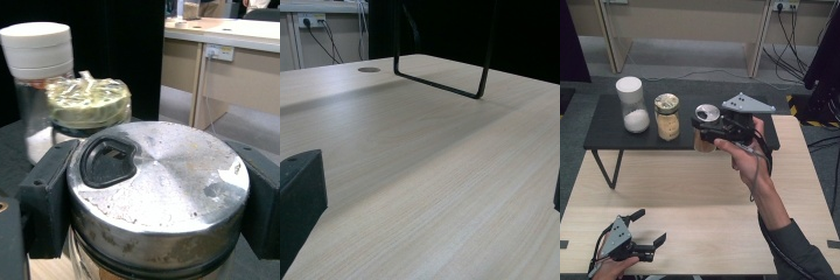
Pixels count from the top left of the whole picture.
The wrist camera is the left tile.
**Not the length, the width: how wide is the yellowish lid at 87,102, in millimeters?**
32

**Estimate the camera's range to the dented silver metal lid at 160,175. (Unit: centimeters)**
7.7

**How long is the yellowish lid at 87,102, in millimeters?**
52

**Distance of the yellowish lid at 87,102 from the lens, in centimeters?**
15.3

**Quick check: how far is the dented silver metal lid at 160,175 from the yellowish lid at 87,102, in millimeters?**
89

